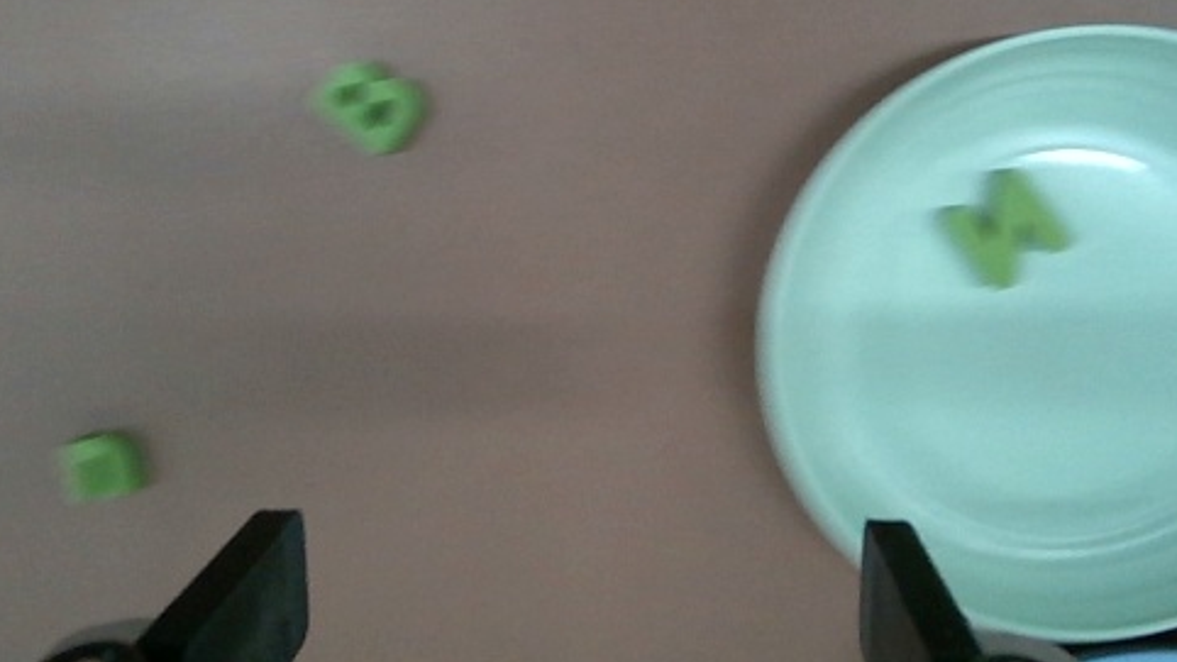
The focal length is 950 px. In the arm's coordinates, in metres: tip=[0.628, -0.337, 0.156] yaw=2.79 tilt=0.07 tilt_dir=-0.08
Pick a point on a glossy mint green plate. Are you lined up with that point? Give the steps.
Glossy mint green plate: at (1122, 438)
Where the gripper would land: (646, 341)
Error right in the image ≈ 0.155 m
Error up in the image ≈ -0.033 m
Image right, in the arm's axes = (cos(yaw), sin(yaw)) = (cos(2.79), sin(2.79)) = (-0.939, 0.344)
Image up, in the arm's axes = (-sin(yaw), cos(yaw)) = (-0.344, -0.939)
Move = error right · image right + error up · image up = 0.155 · (-0.939, 0.344) + (-0.033) · (-0.344, -0.939) = (-0.134, 0.084) m
Goal = tip + move = (0.628, -0.337) + (-0.134, 0.084) = (0.494, -0.253) m
Distance to move = √((-0.134)² + 0.084²) = 0.158 m
Lined up (within 0.02 m)? 0.158 ≥ 0.02, so no
